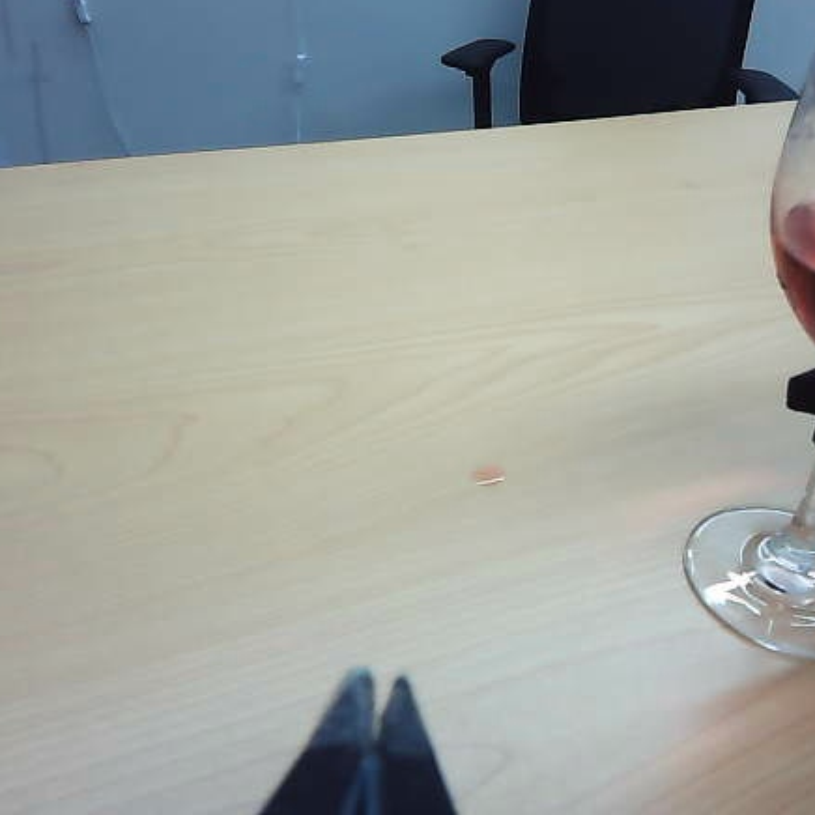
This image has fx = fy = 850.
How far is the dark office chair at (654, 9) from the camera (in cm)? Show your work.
Physical size ≈ 46.9 cm
Edge pixels: (527, 21), (752, 1)
Size in the image = sqrt((752 - 527)^2 + (21 - 1)^2) = 226 px
Depth = focal length * physical size / size in the image = 850 * 46.9 / 226 = 176.4 cm
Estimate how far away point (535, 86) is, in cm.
190.0
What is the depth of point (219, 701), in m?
0.256
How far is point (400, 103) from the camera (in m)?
1.975
